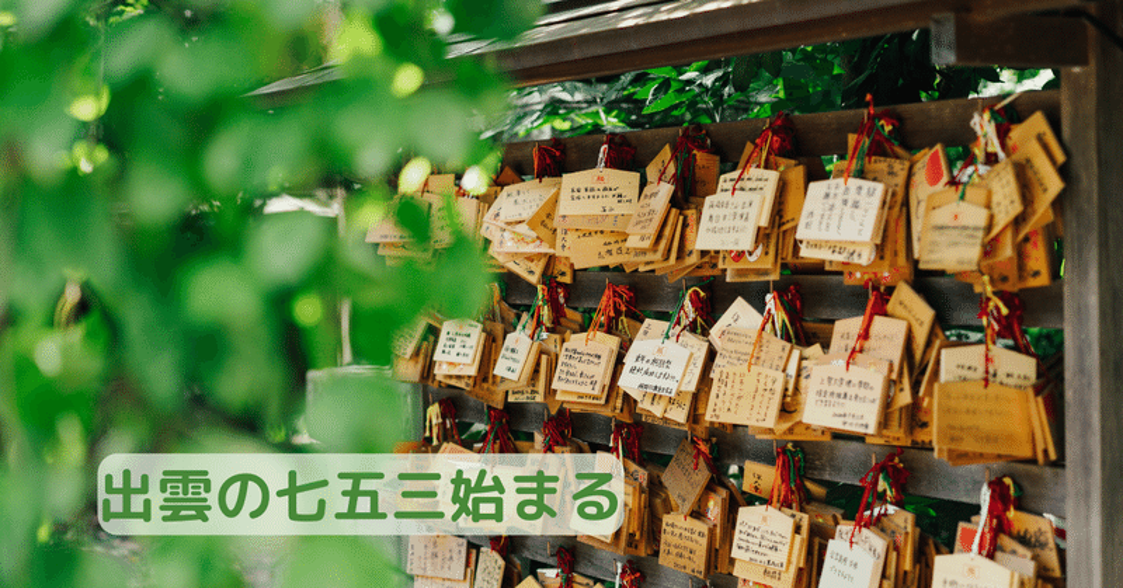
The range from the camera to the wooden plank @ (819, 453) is one hundred ninety-three centimetres.
